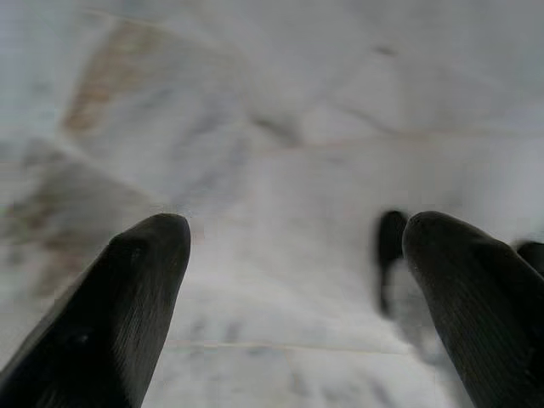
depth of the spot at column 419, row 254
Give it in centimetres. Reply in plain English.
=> Approximately 9.4 cm.
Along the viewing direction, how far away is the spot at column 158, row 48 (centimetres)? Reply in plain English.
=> 74.5 cm, roughly.
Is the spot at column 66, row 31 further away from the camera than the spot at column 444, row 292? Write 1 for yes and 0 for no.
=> 1
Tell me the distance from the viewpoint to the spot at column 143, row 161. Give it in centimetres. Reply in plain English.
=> Estimated at 76.1 cm.
